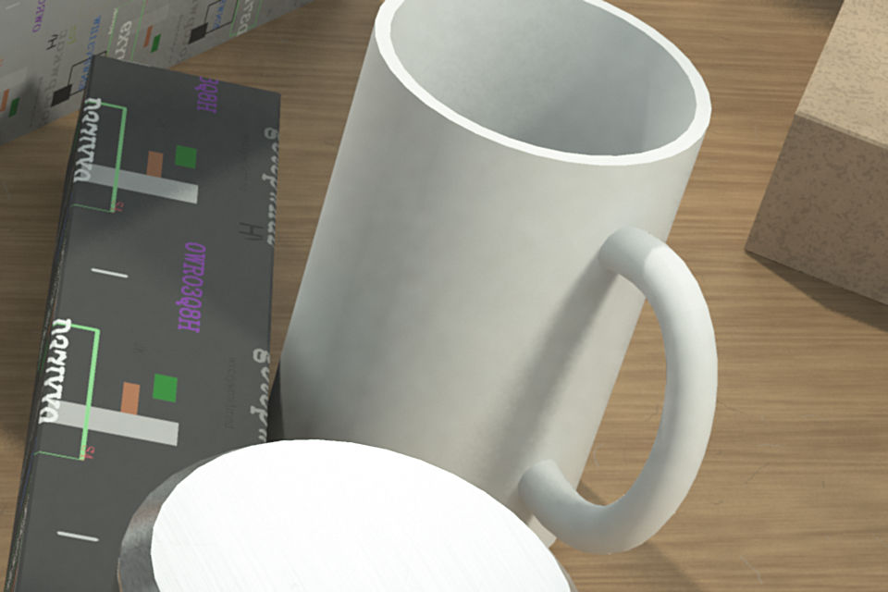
Depth reading at pixel (388, 314)? Tell me briefly.

It's 23.8 inches away.

Range to pixel (567, 178)? Tell me briefly.

The depth is 22.8 inches.

Say which is nearer to the lens: pixel (661, 363) or the mug at (507, 259). Tell me briefly.

The mug at (507, 259), I think.

What's the depth to pixel (38, 575)? Tell me briefly.

Approximately 21.8 inches.

Tell me the distance from the viewpoint to pixel (21, 412). Tell me briefly.

Close to 25.5 inches.

Pixel (236, 29) — depth? Tell me briefly.

It's 31.2 inches away.

What's the camera depth reading for pixel (156, 10)? Tell me briefly.

Depth: 29.6 inches.

